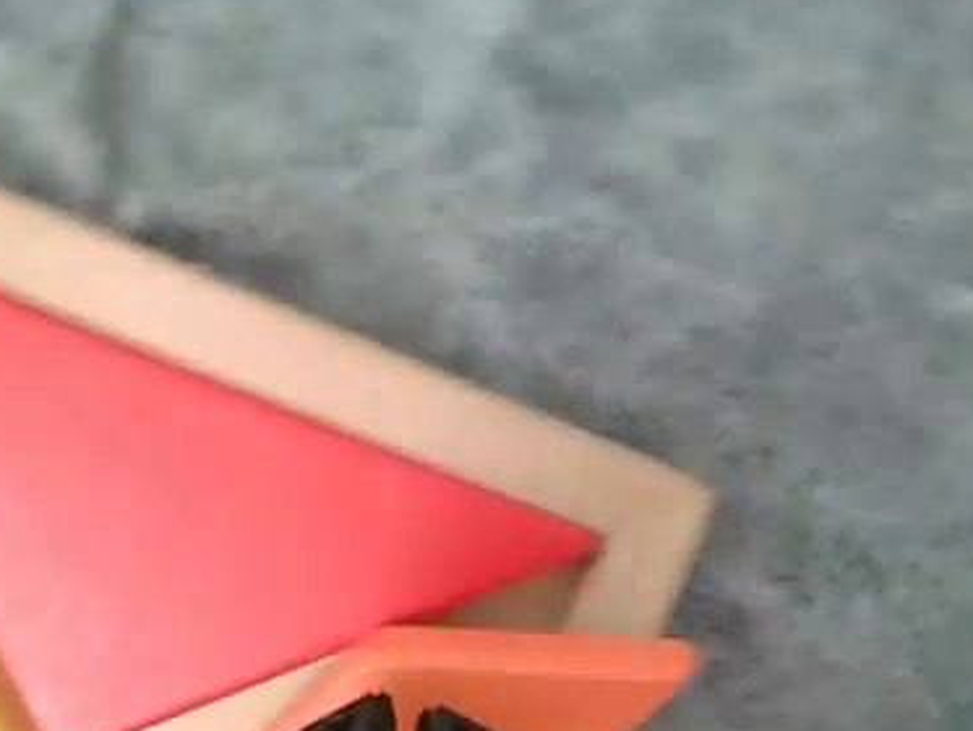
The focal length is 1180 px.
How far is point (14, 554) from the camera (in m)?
0.134
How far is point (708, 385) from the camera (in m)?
0.139
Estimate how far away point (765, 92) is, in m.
0.132
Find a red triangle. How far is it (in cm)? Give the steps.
Pixel: (160, 539)
Edges: (39, 728), (183, 372)
Apparent size = √((183 - 39)² + (728 - 372)²) = 384 px
True size ≈ 4.5 cm
Distance from the camera = focal length · true size / apparent size = 1180 · 4.5 / 384 = 13.8 cm
